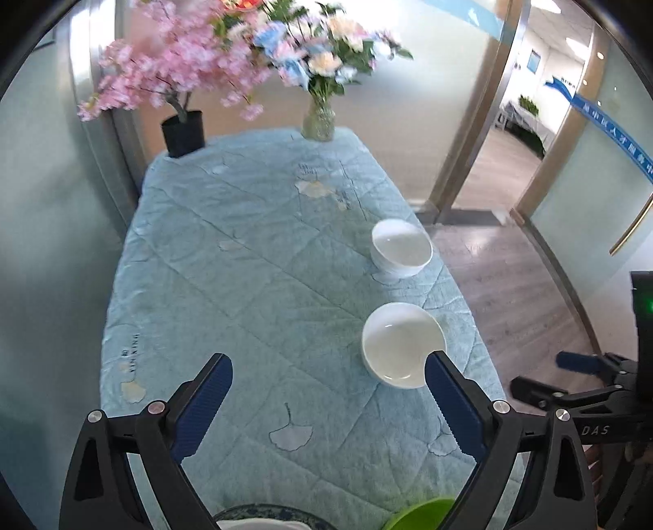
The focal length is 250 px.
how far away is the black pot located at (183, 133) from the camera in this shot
49.2 centimetres from the camera.
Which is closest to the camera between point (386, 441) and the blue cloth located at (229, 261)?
Point (386, 441) is closer.
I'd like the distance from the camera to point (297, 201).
About 46.3 centimetres.
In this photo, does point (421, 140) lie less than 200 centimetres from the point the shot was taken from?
Yes.
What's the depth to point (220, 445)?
22.8 centimetres or so.
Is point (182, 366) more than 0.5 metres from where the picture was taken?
No.
